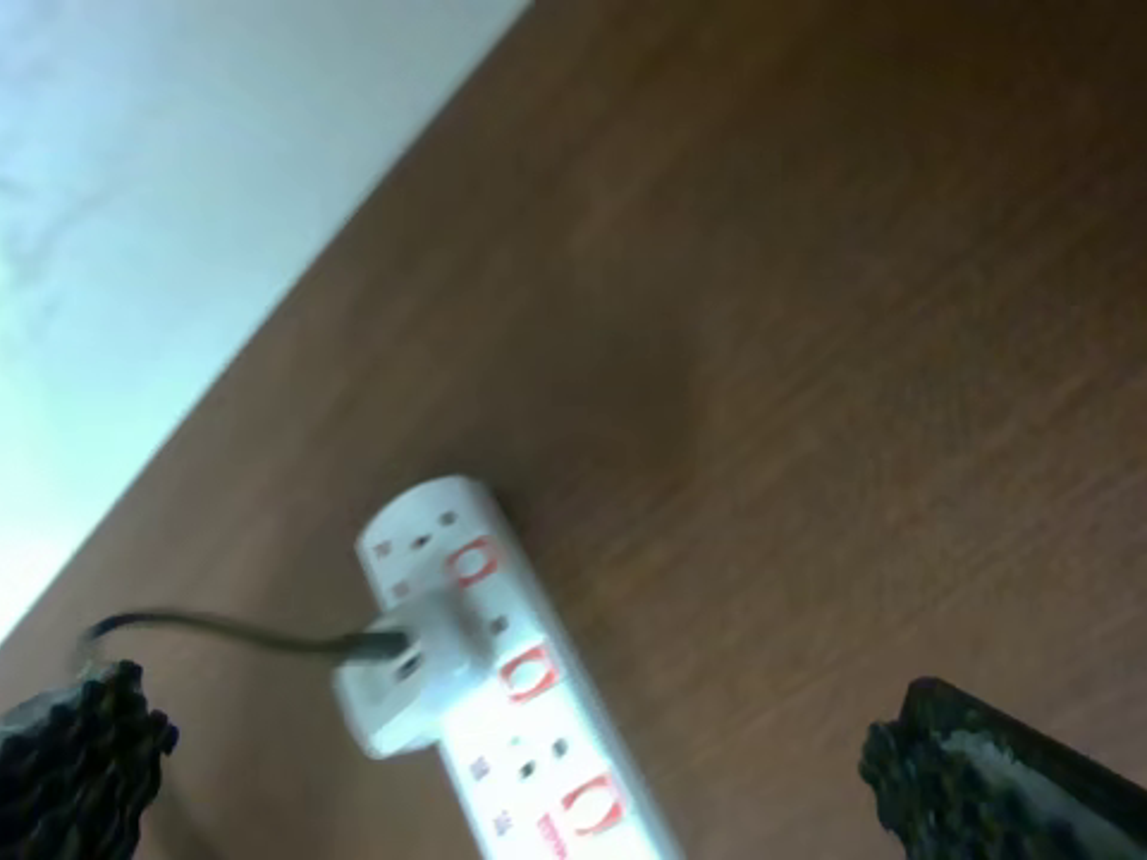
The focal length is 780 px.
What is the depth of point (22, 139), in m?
0.367
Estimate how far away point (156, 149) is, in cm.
40.2
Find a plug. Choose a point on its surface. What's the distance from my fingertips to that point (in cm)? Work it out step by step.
Where the fingertips would meet: at (526, 712), depth: about 9.5 cm
Plug: at (400, 691), depth: about 31.4 cm
Ahead = object depth - fingertip depth = 31.4 - 9.5 = 21.9 cm
Right of the fingertips: about -5.2 cm
Down from the fingertips: about 7.2 cm
Distance = sqrt(ahead^2 + right^2 + down^2) = sqrt(21.9^2 + (-5.2)^2 + 7.2^2) = 23.6 cm
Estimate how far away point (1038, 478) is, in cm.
25.4
